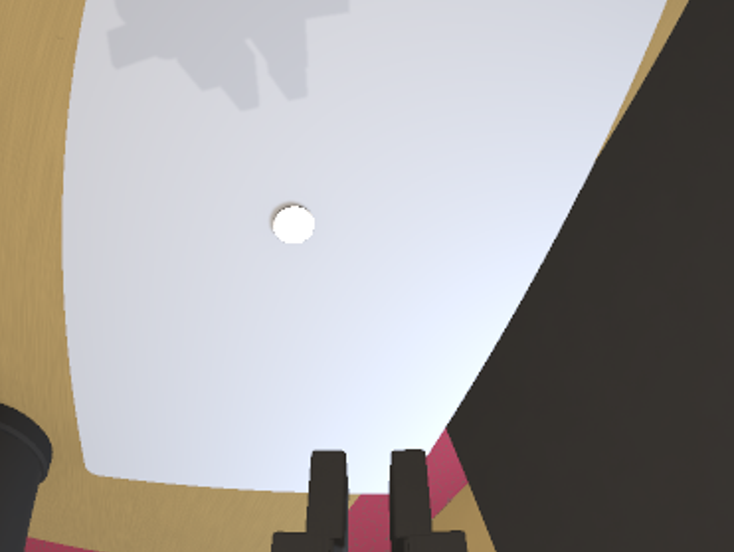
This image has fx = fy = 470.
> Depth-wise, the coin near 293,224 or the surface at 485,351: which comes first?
the coin near 293,224
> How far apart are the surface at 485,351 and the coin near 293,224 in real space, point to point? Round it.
~17 cm
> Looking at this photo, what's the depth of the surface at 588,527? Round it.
~53 cm
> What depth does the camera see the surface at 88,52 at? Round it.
~18 cm
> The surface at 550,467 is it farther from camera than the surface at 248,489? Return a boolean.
true
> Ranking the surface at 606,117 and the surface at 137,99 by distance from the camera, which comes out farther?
the surface at 606,117
